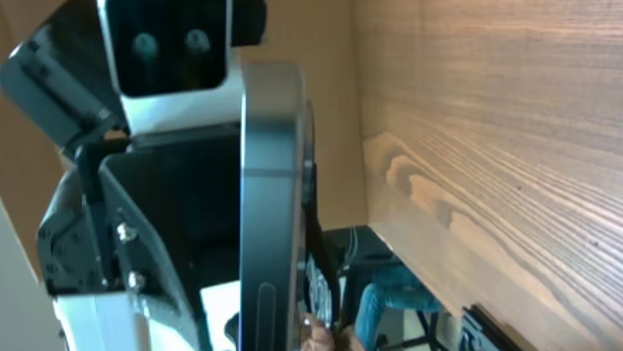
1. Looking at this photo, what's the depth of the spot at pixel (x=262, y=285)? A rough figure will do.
6 centimeters.
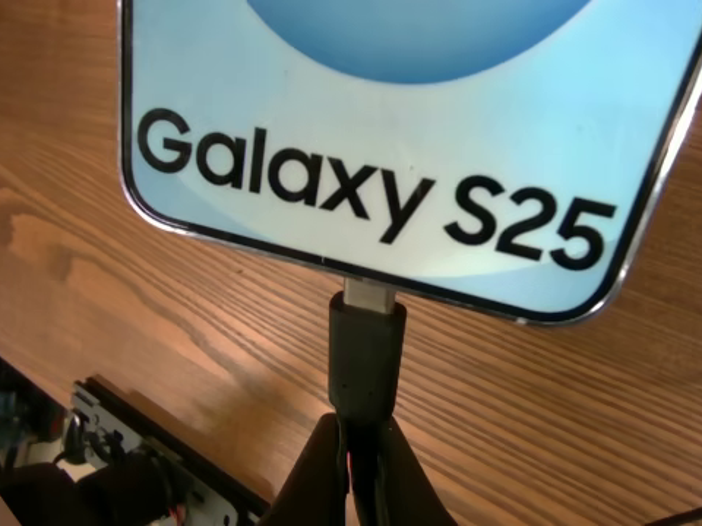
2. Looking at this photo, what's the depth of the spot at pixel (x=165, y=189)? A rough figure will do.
7 centimeters.
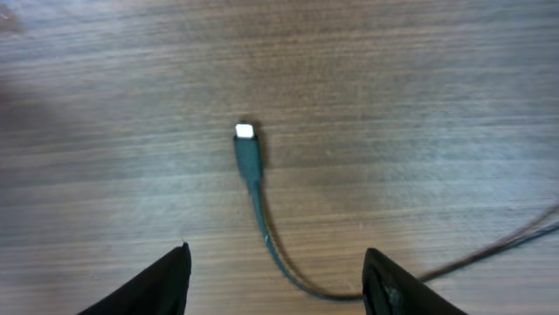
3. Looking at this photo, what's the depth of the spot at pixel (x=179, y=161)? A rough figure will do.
15 centimeters.
